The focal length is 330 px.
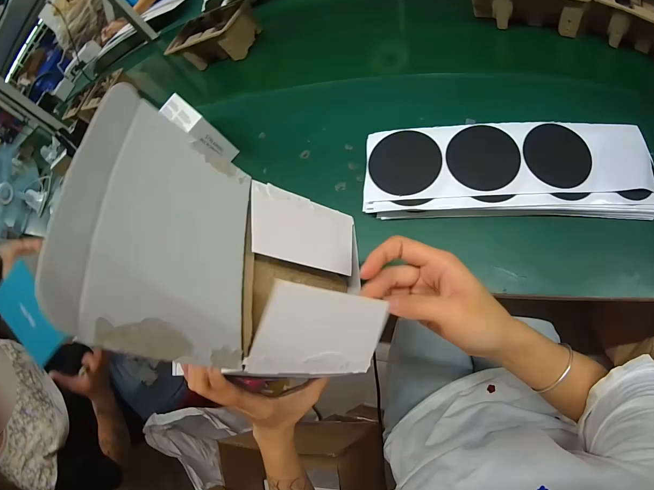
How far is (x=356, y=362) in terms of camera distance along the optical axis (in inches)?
9.72

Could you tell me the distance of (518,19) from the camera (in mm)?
431

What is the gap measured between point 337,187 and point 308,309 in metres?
0.290

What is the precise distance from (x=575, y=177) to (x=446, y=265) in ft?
0.809

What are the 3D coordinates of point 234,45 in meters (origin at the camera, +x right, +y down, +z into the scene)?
(-0.226, -0.446, 0.630)

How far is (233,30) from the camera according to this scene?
60.5cm

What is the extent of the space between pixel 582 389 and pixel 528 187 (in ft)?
0.789

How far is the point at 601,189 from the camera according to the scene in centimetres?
29.1

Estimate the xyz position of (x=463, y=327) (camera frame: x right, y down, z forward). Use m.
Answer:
(0.091, 0.057, 0.205)

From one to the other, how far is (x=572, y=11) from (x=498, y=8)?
0.458 feet

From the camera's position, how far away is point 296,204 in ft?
0.889

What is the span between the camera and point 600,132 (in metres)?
0.304

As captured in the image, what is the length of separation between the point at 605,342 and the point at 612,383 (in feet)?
2.237

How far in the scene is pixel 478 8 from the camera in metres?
0.435

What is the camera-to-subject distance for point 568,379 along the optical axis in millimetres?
238

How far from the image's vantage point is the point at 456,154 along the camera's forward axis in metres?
0.378

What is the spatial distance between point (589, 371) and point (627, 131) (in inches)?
12.94

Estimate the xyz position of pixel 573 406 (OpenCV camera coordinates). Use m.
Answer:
(0.251, 0.175, 0.243)
